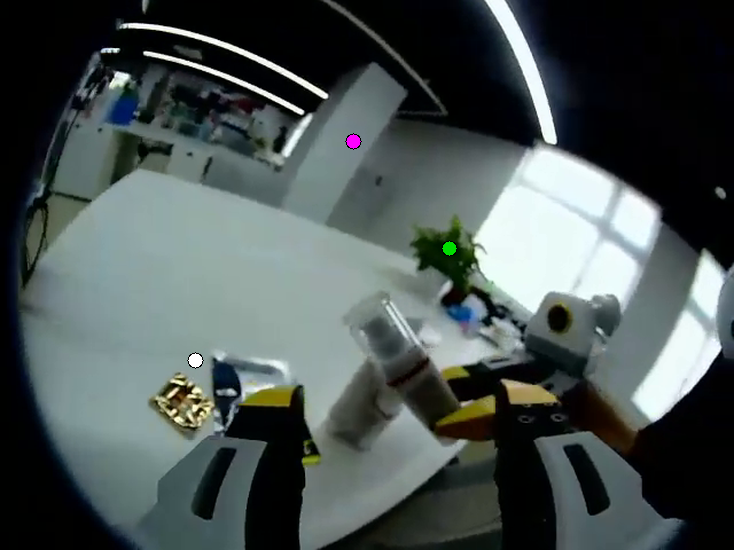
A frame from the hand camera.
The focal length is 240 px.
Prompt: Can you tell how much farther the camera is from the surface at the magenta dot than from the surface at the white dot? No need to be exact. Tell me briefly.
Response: 225 cm.

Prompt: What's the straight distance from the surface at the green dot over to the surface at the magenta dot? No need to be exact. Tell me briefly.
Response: Roughly 216 cm.

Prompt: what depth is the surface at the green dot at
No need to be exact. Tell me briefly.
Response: Roughly 106 cm.

